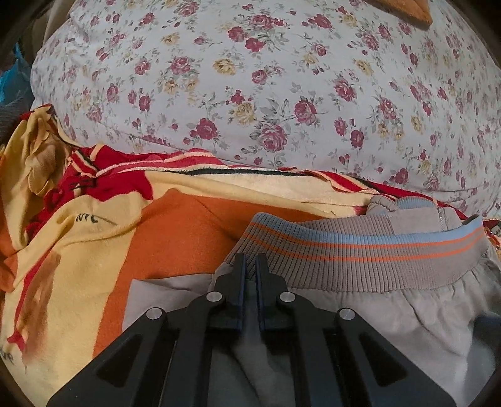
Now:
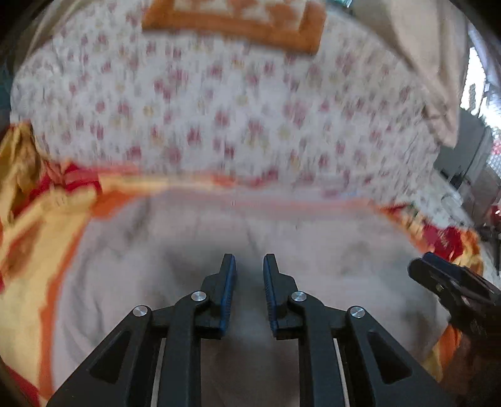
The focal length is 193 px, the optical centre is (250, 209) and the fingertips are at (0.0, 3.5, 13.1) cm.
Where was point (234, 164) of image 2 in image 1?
[361, 157]
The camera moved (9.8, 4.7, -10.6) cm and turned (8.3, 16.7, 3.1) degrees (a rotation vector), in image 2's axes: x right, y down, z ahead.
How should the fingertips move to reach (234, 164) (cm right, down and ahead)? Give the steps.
Same point in image 1: (361, 157)
Lens distortion: too large to triangulate
Estimated depth ≈ 34.3 cm
Right of the camera ≈ -3.0 cm
Down from the camera ≈ -8.3 cm
Offset = (right, down, depth) - fingertips = (-3.0, -8.3, 34.3) - (0.0, 3.5, 13.1) = (-3.0, -11.8, 21.2) cm
Would the fingertips close on that exact spot? no
